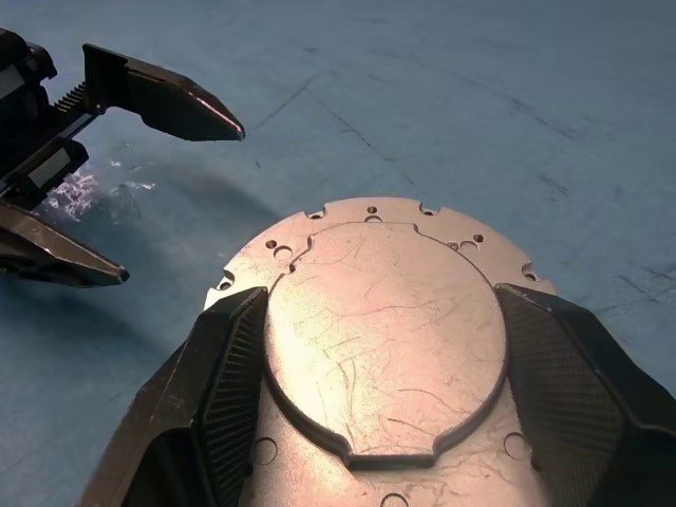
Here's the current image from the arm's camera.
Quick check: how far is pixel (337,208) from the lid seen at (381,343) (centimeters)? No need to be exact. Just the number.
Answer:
5
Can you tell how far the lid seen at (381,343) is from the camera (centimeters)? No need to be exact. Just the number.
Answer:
9
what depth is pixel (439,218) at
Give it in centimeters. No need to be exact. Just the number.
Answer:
12
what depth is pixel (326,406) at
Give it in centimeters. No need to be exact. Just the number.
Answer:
8
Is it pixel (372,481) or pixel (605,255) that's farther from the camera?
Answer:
pixel (605,255)
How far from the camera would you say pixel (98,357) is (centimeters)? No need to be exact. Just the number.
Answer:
15
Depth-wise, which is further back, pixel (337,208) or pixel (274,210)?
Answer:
pixel (274,210)
